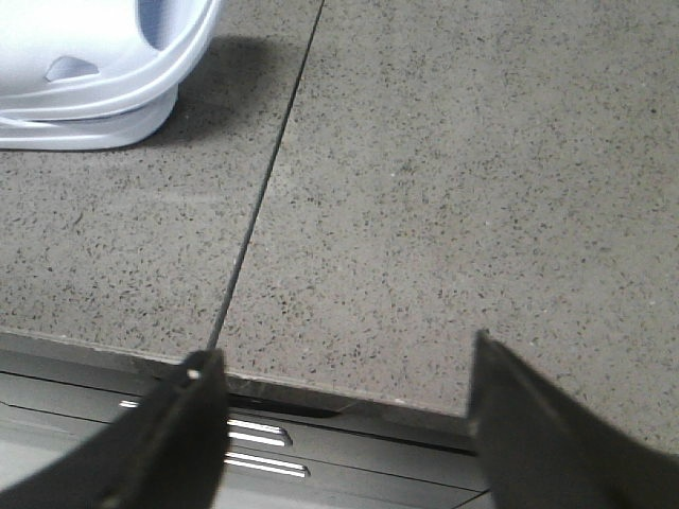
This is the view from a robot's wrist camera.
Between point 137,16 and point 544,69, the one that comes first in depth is point 137,16.
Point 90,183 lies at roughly 33 centimeters from the camera.
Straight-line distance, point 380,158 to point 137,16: 16 centimeters.
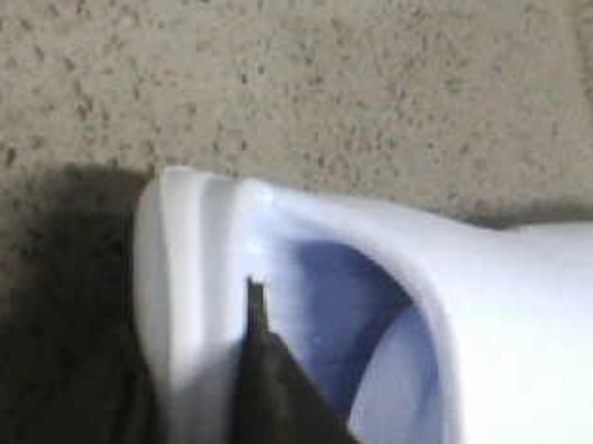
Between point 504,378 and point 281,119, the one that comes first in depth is point 504,378.
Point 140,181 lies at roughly 16 centimeters from the camera.
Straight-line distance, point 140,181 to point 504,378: 7 centimeters.
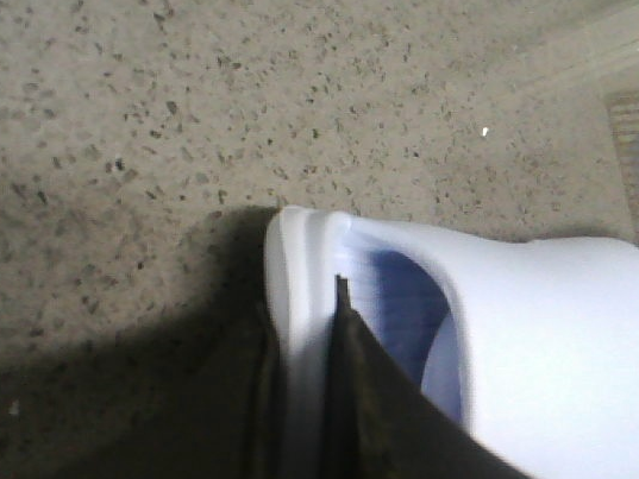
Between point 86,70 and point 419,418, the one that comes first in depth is point 419,418.
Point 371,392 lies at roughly 9 centimeters from the camera.
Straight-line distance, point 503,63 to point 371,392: 22 centimeters.
